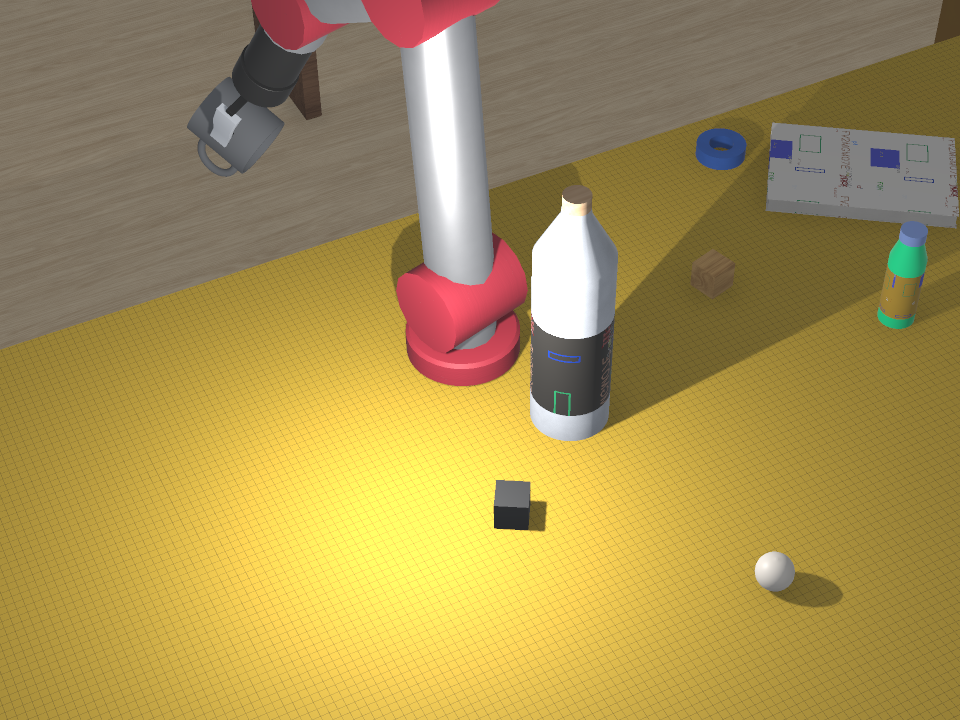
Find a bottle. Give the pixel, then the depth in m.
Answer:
(572, 321), 1.768 m

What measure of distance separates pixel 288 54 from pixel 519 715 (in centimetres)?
80.8

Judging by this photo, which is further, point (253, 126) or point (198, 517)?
point (253, 126)

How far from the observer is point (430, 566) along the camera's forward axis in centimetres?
177.0

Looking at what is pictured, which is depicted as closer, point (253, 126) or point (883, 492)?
point (883, 492)

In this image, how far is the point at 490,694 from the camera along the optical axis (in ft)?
5.439

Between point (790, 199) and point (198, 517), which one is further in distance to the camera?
point (790, 199)

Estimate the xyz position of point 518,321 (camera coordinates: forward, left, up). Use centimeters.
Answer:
(198.5, -4.4, 4.4)

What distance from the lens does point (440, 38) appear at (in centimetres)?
168.3

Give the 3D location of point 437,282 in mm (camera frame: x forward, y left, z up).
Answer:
(1874, 46, 84)

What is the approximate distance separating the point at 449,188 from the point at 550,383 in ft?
0.767

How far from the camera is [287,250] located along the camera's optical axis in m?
3.265

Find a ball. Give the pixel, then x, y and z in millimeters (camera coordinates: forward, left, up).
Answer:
(774, 571), at (1716, -293, -210)

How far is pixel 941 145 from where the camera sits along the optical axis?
2231mm

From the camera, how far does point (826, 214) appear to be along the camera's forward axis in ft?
7.095

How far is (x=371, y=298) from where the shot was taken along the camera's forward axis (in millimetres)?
2063

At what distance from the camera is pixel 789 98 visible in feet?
7.682

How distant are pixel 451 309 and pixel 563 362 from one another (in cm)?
14.5

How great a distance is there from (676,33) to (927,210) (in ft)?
5.639
